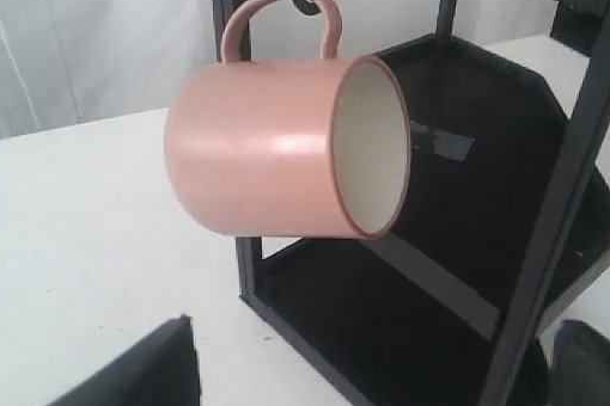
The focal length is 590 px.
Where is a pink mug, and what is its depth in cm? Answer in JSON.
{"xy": [282, 147], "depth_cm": 23.3}
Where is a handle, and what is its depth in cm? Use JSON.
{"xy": [237, 24], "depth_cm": 26.8}
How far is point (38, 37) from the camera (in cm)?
69.8
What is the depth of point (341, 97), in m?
0.233
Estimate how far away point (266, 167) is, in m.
0.237
